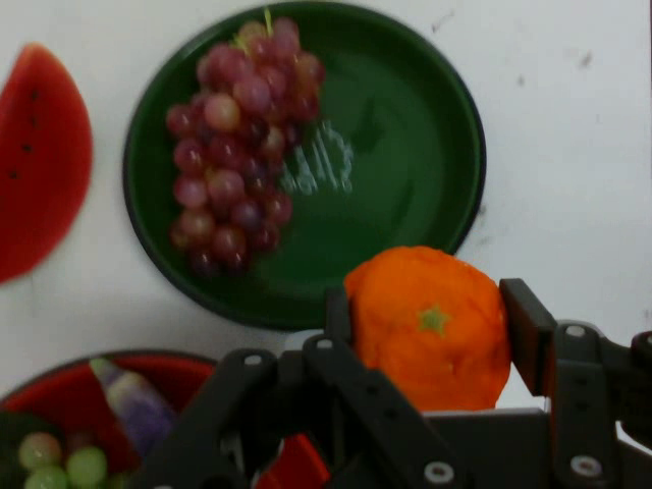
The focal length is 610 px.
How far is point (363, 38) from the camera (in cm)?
41.2
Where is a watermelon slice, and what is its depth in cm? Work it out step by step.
Position in the image: (41, 163)
Endpoints: (46, 49), (46, 257)
Span in pixels = 257 − 49 = 208 px
True span ≈ 12.3 cm
Depth = focal length × true span ÷ span in pixels = 610 × 12.3 ÷ 208 = 36.1 cm
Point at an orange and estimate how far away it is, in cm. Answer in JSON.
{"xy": [429, 326], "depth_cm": 17.0}
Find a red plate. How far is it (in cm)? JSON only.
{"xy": [61, 383], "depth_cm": 33.9}
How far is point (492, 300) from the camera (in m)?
0.182
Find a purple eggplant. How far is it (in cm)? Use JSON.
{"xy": [139, 402], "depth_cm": 32.4}
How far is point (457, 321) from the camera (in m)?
0.171
